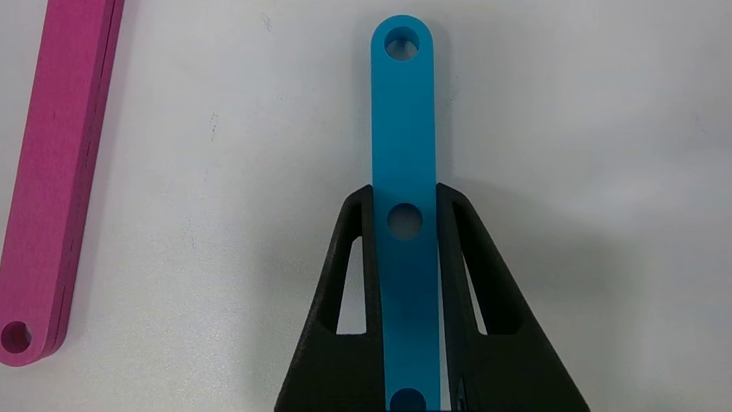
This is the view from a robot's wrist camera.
Question: Say the depth of the light-blue strip at (402, 124). Reply in plain English.
Answer: Around 118 millimetres.

Question: The light-blue strip at (402, 124) is how far from the spot at (268, 37)? Reply in plain English.
Answer: It comes to 49 millimetres.

Question: At what distance from the camera does the spot at (341, 133) appear? Reply in plain English.
Answer: About 126 millimetres from the camera.

Question: I need the actual distance from the spot at (487, 254) to the spot at (148, 62), not the on-screen one. Reply in plain English.
Answer: 112 millimetres

Question: Estimate depth: the spot at (268, 37). Reply in plain English.
Answer: 129 millimetres from the camera.

Question: How far is the spot at (487, 254) from where the picture was taken? Reply in plain English.
Answer: Close to 100 millimetres.

